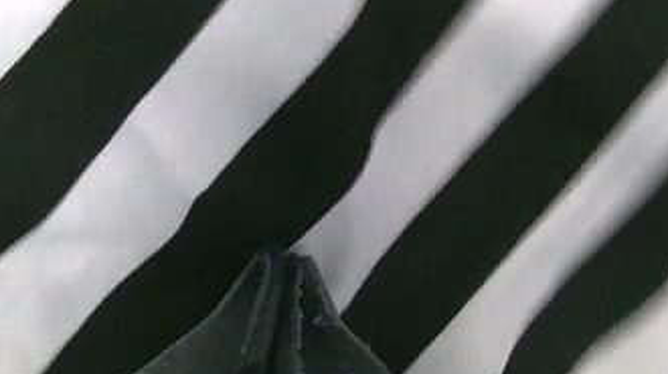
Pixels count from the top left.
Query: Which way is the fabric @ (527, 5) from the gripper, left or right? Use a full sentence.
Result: The side of the gripper that the fabric @ (527, 5) is on is the right.
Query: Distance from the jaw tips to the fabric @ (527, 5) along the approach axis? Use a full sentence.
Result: The axial distance from the jaws to the fabric @ (527, 5) is 0.038 metres.
